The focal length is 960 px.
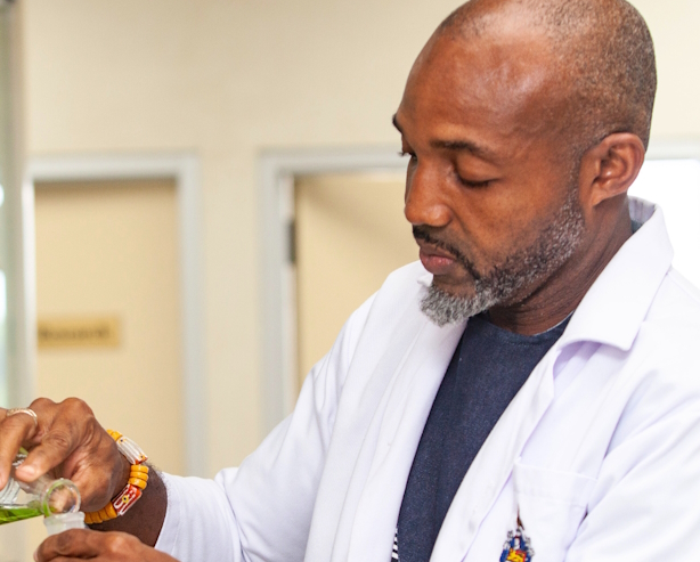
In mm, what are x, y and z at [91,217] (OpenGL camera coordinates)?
(-951, 235, -3503)

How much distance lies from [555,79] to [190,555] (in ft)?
2.53

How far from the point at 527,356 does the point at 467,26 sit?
0.42 m

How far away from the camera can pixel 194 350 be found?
132 inches

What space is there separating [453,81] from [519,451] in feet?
1.42

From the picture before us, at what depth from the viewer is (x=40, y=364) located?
11.3ft

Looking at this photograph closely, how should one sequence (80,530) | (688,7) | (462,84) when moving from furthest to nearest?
(688,7) → (462,84) → (80,530)

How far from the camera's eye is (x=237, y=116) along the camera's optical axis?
3.42 m

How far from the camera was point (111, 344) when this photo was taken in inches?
136

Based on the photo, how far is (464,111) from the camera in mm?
1116

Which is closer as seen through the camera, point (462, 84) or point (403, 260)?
point (462, 84)

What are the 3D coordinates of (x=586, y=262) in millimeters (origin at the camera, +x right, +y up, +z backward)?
(302, 23, -1231)

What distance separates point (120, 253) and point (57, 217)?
0.28 metres

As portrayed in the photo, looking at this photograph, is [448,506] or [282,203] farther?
[282,203]

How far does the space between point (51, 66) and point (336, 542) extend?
2.73 meters

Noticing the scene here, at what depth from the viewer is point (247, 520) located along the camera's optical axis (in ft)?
4.45

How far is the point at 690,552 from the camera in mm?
896

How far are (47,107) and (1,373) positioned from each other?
155cm

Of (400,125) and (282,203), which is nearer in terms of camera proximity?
(400,125)

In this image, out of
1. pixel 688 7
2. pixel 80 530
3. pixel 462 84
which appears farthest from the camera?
pixel 688 7

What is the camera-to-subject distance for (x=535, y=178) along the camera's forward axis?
3.75 feet

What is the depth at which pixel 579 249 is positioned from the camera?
121cm

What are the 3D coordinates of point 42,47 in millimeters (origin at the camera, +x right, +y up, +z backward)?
(-1113, 846, -3464)
